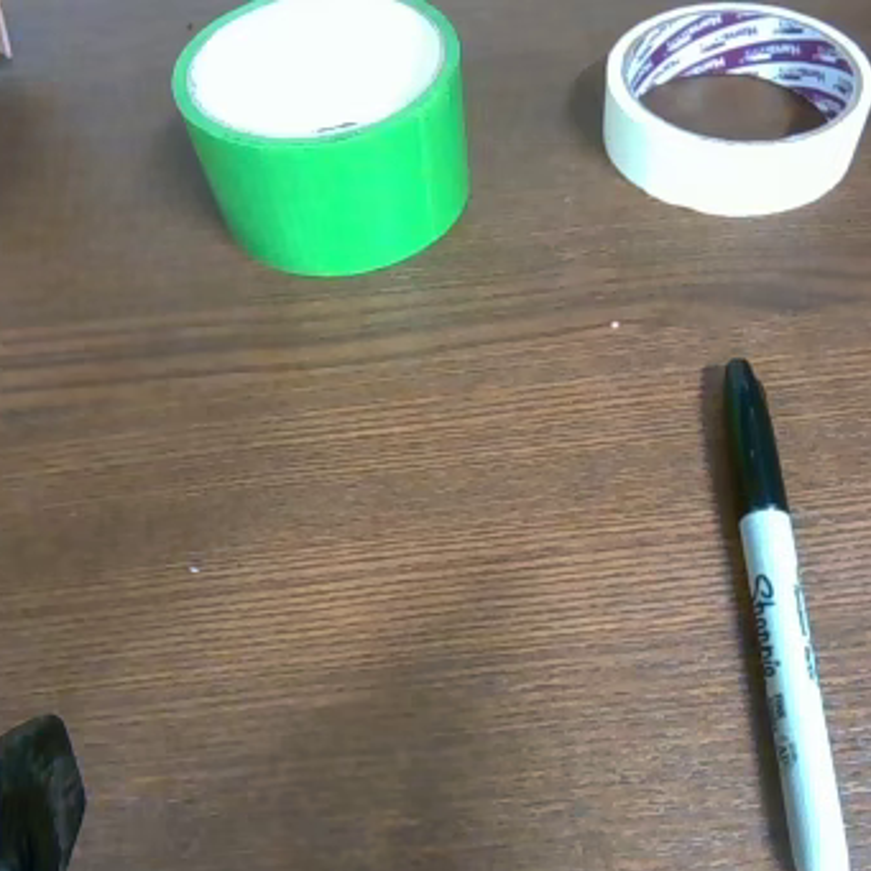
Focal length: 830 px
<question>The green roll — how much sideways and how much up or down to line up? (Unit: m) Roughly is fine. Number only. Count right and up as positive.</question>
<answer>[-0.06, 0.07]</answer>
<question>How far must the arm move sideways so the gripper is aligned with the pen? (Unit: m) Roughly is fine. Number only. Positive means right.</question>
<answer>0.07</answer>
<question>fingertips to the pen, forward component along the gripper's axis only? (Unit: m) Roughly is fine. Number only.</question>
<answer>0.11</answer>
<question>Quick check: fingertips to the green roll, along the approach axis, how far? (Unit: m) Roughly is fine. Number only.</question>
<answer>0.25</answer>
